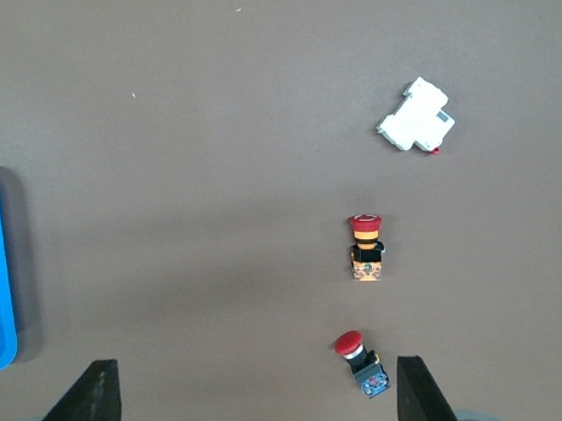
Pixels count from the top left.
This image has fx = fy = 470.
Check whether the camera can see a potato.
no
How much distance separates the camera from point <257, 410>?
63.3 centimetres
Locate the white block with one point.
<419, 117>
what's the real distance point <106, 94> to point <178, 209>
16.9 centimetres
